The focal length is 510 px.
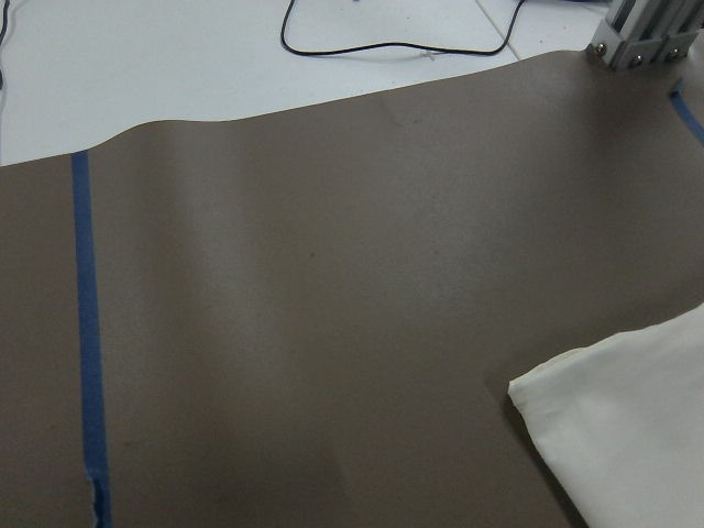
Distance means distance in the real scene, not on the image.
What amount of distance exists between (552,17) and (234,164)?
0.463m

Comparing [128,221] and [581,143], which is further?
[581,143]

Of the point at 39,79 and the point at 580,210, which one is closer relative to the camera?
the point at 580,210

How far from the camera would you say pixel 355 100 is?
35.4 cm

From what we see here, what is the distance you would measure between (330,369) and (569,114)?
0.802ft

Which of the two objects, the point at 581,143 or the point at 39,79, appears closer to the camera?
the point at 581,143

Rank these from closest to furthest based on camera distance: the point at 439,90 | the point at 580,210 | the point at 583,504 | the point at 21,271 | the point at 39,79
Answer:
1. the point at 583,504
2. the point at 21,271
3. the point at 580,210
4. the point at 439,90
5. the point at 39,79

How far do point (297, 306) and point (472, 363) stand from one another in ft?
0.312

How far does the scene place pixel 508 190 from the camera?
1.041 feet

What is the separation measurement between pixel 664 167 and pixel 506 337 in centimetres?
17.2

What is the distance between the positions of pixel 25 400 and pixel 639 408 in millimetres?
295

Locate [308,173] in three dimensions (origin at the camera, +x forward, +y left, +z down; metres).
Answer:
(0.320, 0.027, -0.059)

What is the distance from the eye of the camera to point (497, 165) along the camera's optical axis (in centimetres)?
32.8

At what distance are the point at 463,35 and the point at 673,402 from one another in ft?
1.490

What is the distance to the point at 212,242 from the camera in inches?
11.46

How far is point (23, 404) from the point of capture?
0.241m

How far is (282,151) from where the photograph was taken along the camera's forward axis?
0.328 m

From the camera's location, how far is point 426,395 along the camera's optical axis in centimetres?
24.9

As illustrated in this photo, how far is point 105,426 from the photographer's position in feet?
0.779

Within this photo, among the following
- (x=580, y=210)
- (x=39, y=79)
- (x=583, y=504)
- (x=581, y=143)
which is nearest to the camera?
(x=583, y=504)

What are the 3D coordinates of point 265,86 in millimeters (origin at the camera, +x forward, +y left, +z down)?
(514, 87, -182)

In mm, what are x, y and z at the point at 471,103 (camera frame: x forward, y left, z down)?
(356, -83, -113)

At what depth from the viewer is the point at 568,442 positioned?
0.238 m
